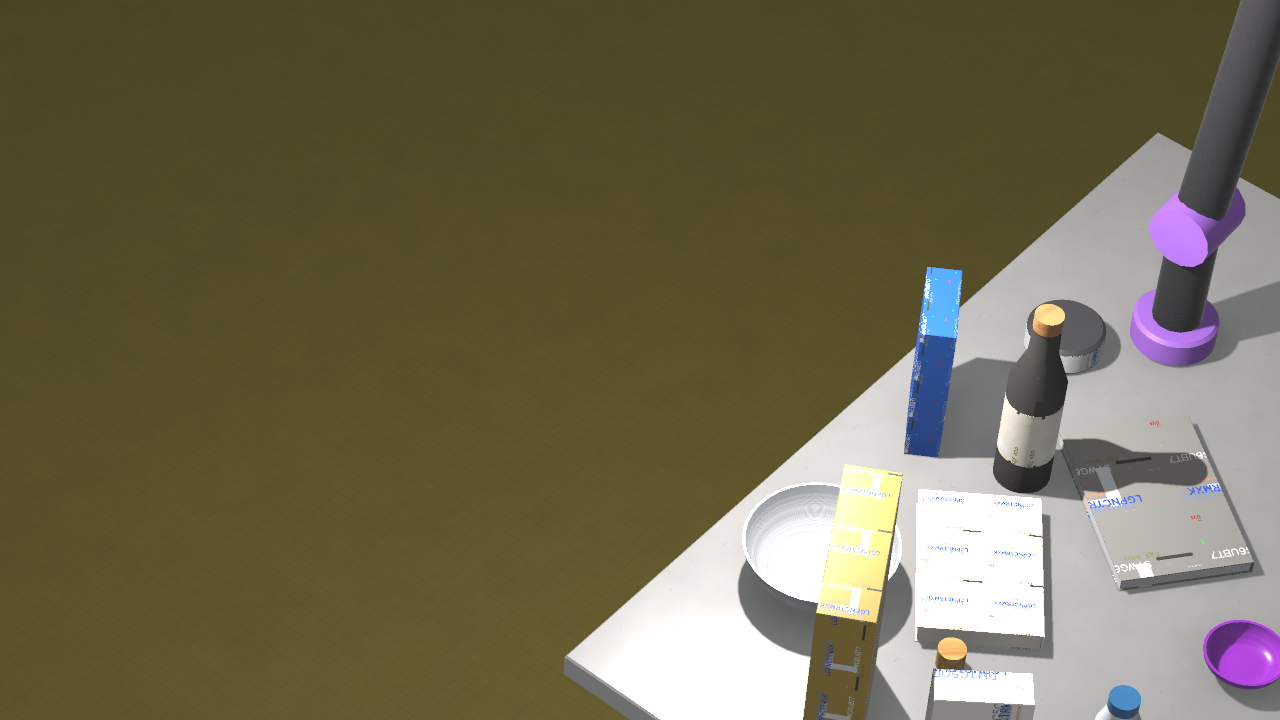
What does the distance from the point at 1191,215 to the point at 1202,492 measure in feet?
0.936

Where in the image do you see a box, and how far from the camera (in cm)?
(852, 595), 311.0 cm

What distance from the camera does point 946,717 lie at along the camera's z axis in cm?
319.3

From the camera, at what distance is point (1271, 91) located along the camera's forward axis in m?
5.250

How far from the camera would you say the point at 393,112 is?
16.838ft

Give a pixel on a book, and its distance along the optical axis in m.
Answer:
(979, 570), 3.477 m

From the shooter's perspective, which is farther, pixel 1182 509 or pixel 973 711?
pixel 1182 509

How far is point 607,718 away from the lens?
4356 mm

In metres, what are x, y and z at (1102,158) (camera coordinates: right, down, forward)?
(0.682, -0.297, 5.128)

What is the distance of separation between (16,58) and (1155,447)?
7.254ft

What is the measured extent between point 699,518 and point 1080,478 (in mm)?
1088

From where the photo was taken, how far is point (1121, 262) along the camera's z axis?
3.831 metres

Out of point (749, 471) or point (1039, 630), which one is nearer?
point (1039, 630)

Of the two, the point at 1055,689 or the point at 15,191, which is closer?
the point at 1055,689

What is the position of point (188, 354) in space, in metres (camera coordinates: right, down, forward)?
(-0.619, -0.008, 4.768)

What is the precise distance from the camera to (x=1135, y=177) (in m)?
3.929

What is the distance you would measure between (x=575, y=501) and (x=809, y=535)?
112.3 centimetres

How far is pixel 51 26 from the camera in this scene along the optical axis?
5234 mm

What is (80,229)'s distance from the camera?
4.930 meters
